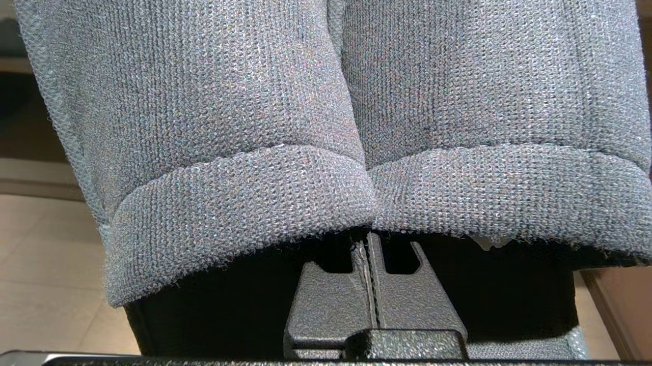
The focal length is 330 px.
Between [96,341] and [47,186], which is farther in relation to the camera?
[47,186]

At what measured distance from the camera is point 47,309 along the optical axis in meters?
0.738

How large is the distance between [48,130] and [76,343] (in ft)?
2.266

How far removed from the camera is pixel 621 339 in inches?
28.73

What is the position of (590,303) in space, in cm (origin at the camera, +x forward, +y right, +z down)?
(79.6, 65.5, 29.8)

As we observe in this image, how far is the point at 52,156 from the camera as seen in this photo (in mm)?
945

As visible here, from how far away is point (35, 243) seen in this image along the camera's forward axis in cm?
84.6

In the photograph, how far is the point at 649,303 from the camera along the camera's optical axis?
69.5 centimetres

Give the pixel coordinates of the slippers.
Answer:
(356, 132)

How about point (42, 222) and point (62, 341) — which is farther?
point (42, 222)

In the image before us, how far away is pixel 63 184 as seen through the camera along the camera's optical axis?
90.5 cm

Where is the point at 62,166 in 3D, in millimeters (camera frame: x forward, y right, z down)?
(916, -742, -46)

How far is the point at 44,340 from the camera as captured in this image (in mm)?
697

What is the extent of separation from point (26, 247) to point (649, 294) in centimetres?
147.7

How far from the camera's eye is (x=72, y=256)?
0.825 metres

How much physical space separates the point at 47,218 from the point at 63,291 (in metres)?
0.253

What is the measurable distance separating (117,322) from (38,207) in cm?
46.5
